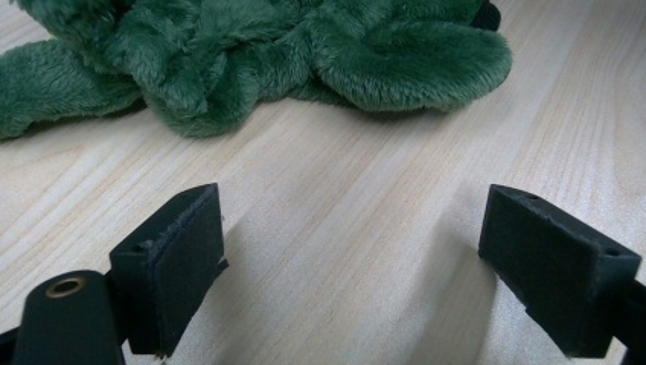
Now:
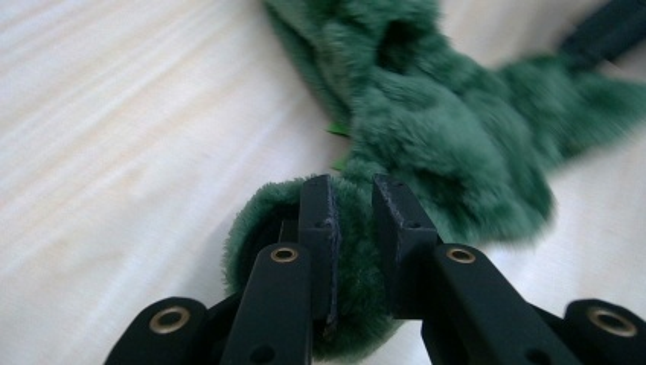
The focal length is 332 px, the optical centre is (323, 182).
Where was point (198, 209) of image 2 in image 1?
hidden
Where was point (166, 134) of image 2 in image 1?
hidden
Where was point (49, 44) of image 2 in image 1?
out of view
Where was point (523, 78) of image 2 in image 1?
out of view
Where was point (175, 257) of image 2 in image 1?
[137, 153]
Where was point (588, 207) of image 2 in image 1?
[621, 105]
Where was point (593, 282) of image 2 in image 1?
[634, 180]
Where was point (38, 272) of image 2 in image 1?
out of view
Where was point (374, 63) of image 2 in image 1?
out of view
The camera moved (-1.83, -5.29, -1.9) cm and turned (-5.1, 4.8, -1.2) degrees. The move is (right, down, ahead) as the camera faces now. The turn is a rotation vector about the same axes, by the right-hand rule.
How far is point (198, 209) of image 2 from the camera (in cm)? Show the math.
Same point in image 1: hidden, so can't triangulate
Estimated depth ≈ 14.0 cm
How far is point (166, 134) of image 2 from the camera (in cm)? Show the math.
Same point in image 1: hidden, so can't triangulate
Estimated depth ≈ 15.3 cm
